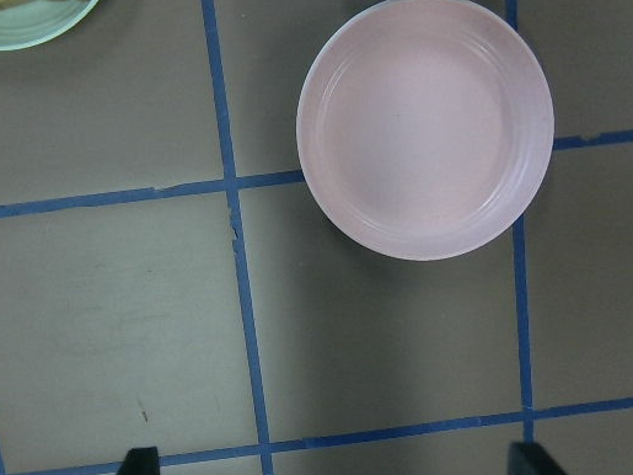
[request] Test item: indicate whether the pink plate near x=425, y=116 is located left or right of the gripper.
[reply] right
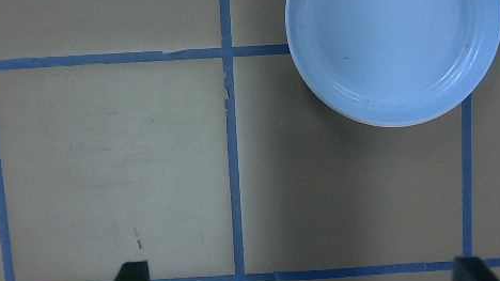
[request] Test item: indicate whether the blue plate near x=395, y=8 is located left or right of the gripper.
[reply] right
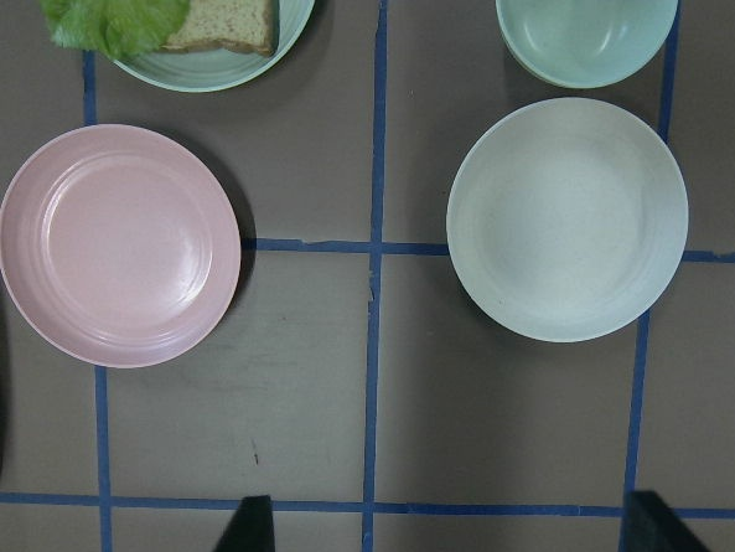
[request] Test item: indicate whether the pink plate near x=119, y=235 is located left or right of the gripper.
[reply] left
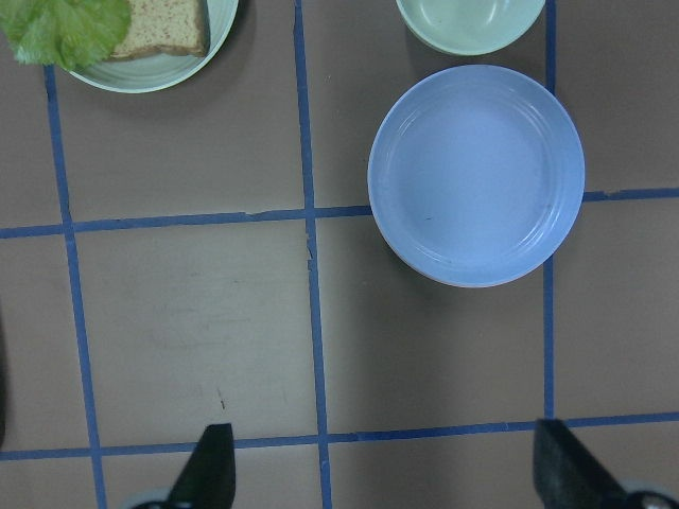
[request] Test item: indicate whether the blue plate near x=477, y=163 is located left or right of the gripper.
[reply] right
